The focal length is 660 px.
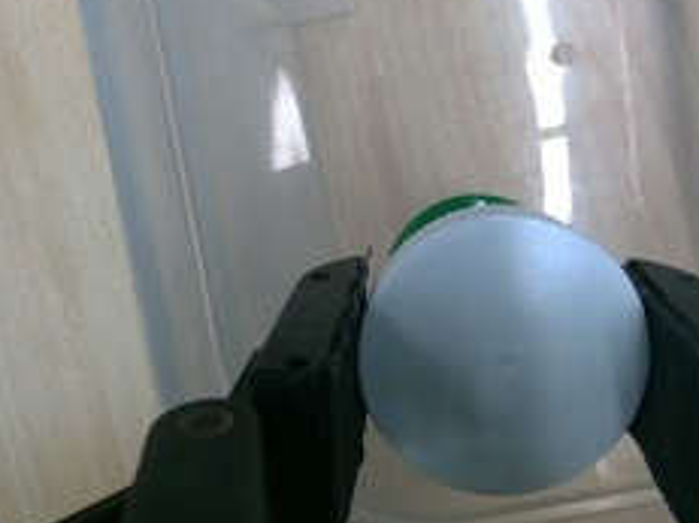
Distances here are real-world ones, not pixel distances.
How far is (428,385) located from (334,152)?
4.09 inches

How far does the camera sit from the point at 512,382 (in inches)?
3.12

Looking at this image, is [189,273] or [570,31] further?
[189,273]

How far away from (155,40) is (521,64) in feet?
0.310

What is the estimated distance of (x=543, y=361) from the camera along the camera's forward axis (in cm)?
7.9

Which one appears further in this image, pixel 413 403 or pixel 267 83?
pixel 267 83

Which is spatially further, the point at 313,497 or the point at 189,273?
the point at 189,273

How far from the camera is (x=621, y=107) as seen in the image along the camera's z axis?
6.46 inches

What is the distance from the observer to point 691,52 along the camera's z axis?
0.527 ft

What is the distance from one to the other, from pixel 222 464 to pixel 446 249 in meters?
0.036

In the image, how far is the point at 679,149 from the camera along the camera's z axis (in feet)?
0.538

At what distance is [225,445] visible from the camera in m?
0.066

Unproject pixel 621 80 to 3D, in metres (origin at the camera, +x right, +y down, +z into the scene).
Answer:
(0.071, -0.047, 0.163)

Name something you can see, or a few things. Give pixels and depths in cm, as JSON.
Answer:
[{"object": "white-capped green bottle", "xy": [500, 352], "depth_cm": 7.9}]

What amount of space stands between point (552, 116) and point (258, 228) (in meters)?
0.083

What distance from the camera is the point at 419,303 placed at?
8.2 centimetres

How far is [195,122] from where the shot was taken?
7.04 inches

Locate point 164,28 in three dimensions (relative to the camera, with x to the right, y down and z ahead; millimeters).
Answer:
(-47, -60, 177)
